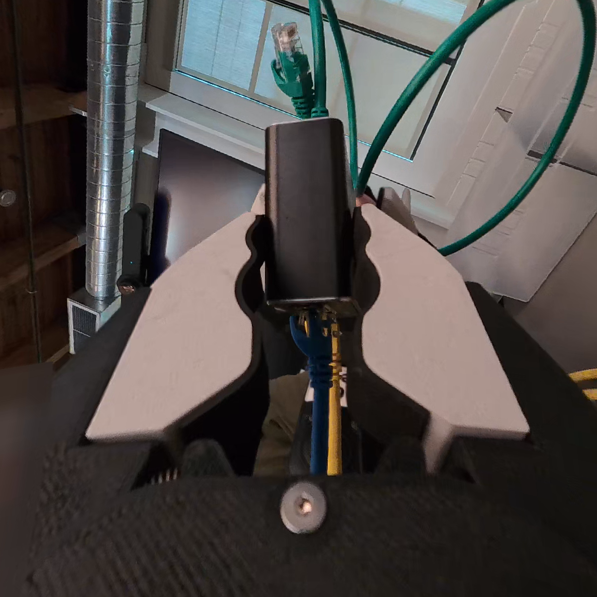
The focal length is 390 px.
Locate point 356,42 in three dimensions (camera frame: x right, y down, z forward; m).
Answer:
(0.406, -1.796, 2.467)

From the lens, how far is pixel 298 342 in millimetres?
150

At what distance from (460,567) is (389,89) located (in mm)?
3020

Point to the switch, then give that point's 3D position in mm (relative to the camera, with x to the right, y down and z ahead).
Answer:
(306,212), at (3, -29, 124)

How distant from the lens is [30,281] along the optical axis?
3012 mm

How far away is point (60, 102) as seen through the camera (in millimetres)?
2642

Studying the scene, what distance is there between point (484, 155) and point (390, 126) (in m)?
0.391

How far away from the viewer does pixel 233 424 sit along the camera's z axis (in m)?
0.077

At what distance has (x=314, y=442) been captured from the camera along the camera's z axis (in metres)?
0.151

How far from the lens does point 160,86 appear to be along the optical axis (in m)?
3.020

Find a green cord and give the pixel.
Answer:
(419,85)

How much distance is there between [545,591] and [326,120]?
119 millimetres

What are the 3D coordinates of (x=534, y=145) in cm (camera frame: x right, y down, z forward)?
(18.7, -12.2, 28.7)

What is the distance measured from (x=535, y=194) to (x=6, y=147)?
3448 millimetres

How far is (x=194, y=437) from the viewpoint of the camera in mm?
70

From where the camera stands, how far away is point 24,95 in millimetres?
2507
